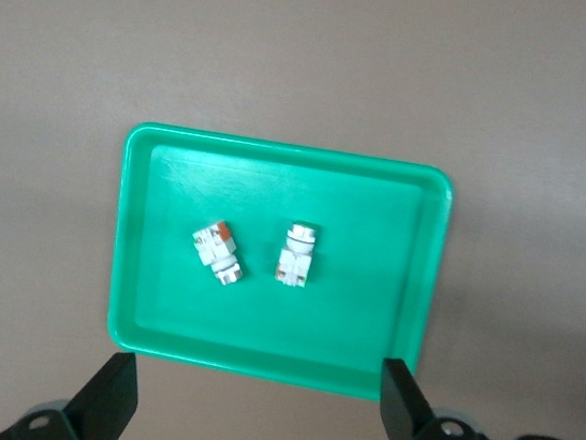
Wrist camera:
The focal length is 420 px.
Point <158, 368> has a depth from the camera of 48.4cm.
From the viewpoint of this photo, point <405, 166> is 41.0cm away.
The depth of point <442, 316> is 45.4cm.
A straight line from point <405, 166> to point <442, 316> would be 17.1cm long.
From the lens, point <129, 220> is about 44.8cm away.
In camera coordinates, point <547, 47> has a depth of 41.1cm.
In this image, the depth of point <487, 436> is roughly 46.9cm.
Point <230, 48> has a depth from the camera of 43.0cm.
